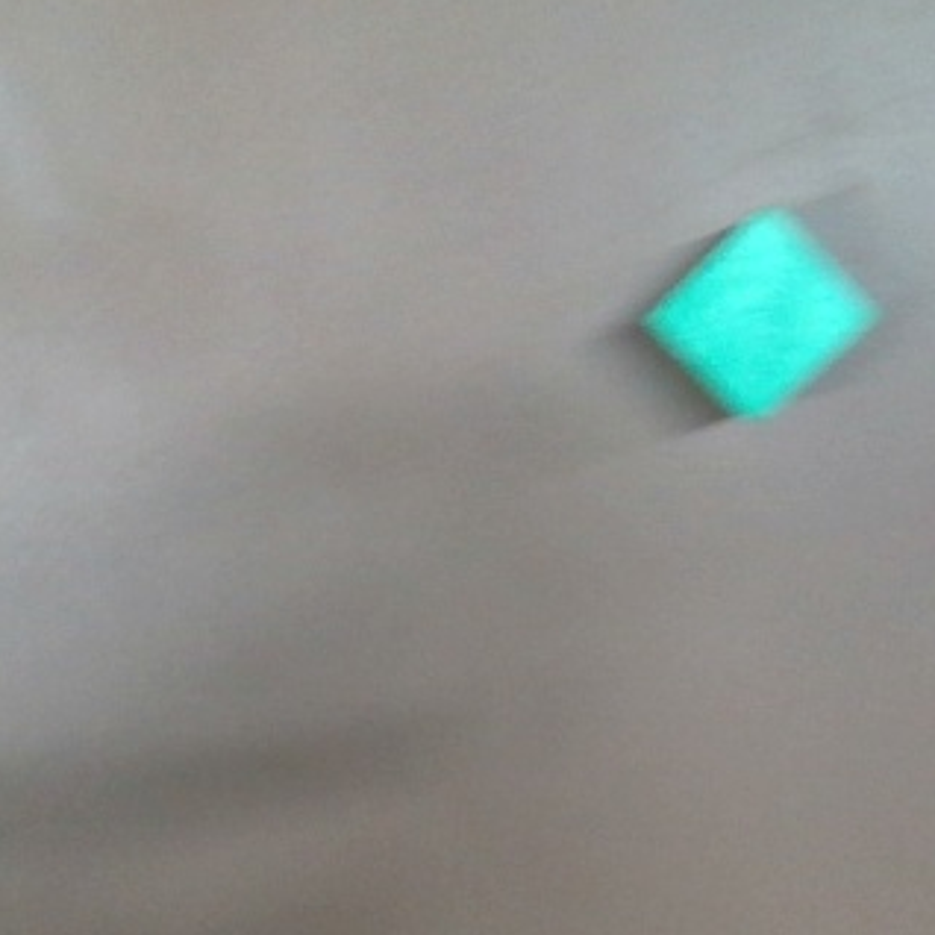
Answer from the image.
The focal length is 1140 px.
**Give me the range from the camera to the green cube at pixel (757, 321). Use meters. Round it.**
0.37

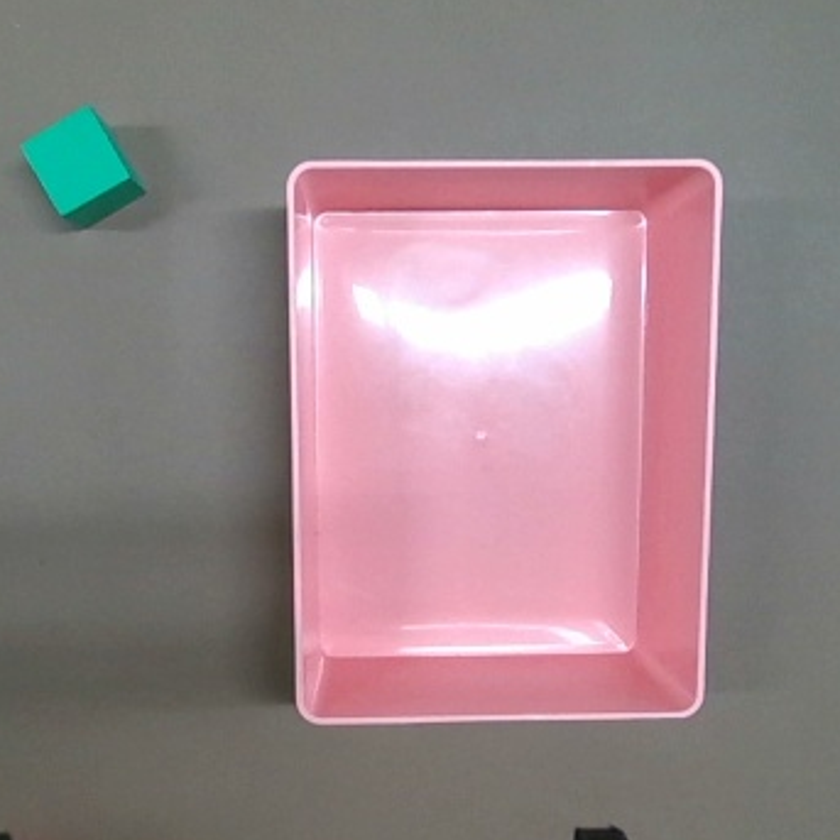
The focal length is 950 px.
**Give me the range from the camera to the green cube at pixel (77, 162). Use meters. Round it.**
0.57

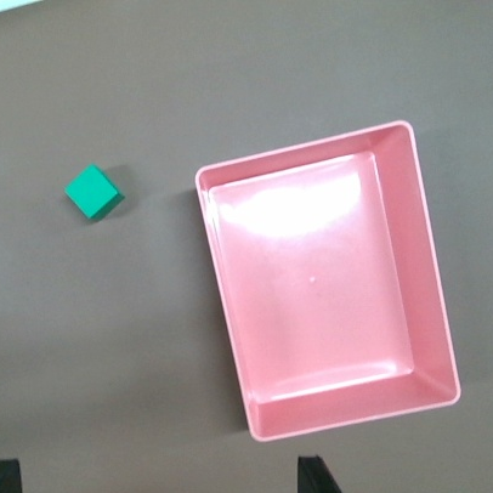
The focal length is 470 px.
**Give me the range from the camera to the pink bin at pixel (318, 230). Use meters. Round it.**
0.61

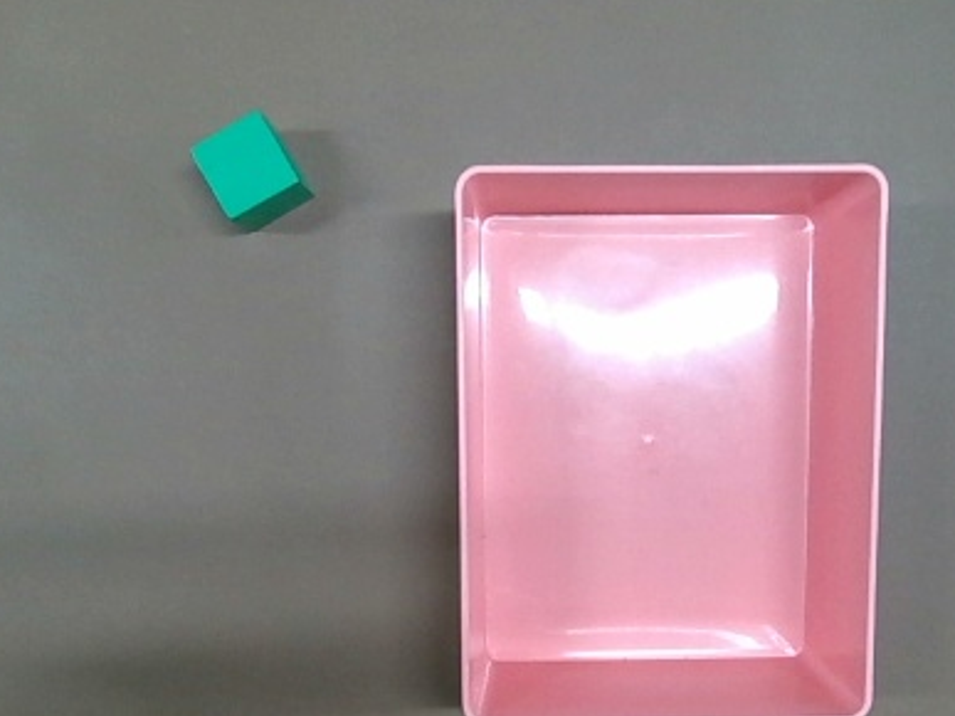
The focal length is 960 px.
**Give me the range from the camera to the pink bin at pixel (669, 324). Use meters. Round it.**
0.63

